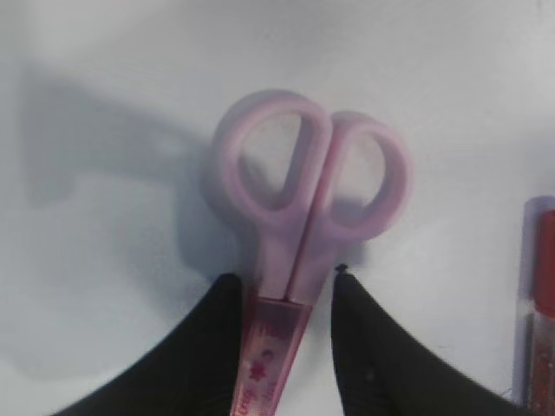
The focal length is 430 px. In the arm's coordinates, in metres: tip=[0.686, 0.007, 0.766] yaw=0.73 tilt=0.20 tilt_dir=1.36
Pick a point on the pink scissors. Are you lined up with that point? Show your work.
Pink scissors: pixel (303, 216)
Going straight down, the gripper lands at: (286, 306)
Error right in the image ~ 0.005 m
Error up in the image ~ 0.026 m
Image right, in the arm's axes = (cos(yaw), sin(yaw)) = (cos(0.73), sin(0.73)) = (0.745, 0.667)
Image up, in the arm's axes = (-sin(yaw), cos(yaw)) = (-0.667, 0.745)
Move = error right * image right + error up * image up = 0.005 * (0.745, 0.667) + 0.026 * (-0.667, 0.745) = (-0.014, 0.023) m
New position = tip + move = (0.686, 0.007) + (-0.014, 0.023) = (0.672, 0.030) m
Length of the move = sqrt((-0.014)**2 + 0.023**2) = 0.027 m
Lined up (within 0.02 m)? 0.027 >= 0.02, so no
